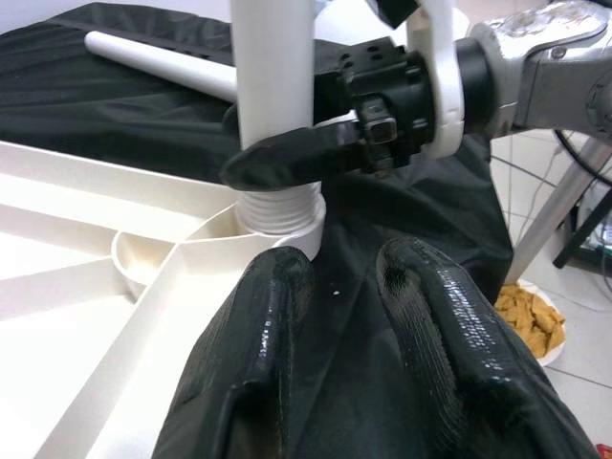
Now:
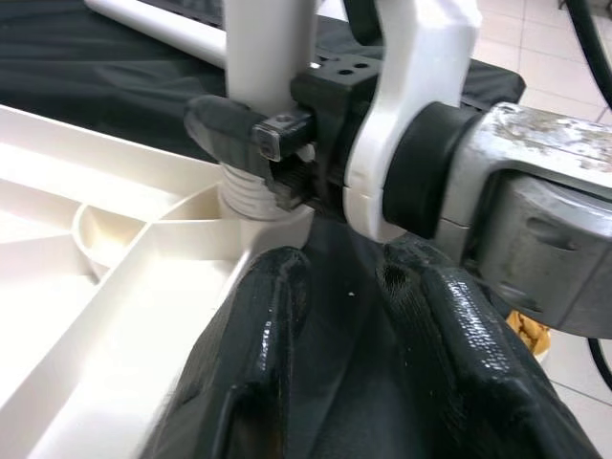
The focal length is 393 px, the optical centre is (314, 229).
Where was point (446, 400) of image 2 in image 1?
on the gripper
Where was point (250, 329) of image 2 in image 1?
on the gripper
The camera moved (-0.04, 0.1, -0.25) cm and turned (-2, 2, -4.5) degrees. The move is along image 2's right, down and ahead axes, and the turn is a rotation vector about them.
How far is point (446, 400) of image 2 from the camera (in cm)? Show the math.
Match in image 1: it moves with the camera, so can't triangulate
Depth ≈ 6.0 cm
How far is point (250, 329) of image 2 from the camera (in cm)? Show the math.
Match in image 1: it moves with the camera, so can't triangulate
Depth ≈ 6.4 cm
